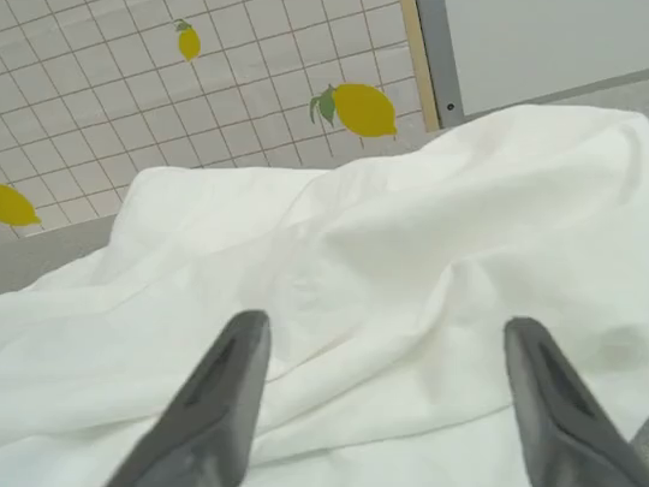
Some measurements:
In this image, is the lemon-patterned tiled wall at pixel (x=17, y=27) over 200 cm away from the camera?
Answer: no
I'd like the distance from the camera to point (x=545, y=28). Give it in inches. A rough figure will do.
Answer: 38 in
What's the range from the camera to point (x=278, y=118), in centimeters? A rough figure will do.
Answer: 88 cm
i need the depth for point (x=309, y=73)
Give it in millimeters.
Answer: 840 mm
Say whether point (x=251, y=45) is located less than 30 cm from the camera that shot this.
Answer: no
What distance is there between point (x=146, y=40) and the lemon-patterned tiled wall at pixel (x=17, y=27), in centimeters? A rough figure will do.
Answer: 17 cm
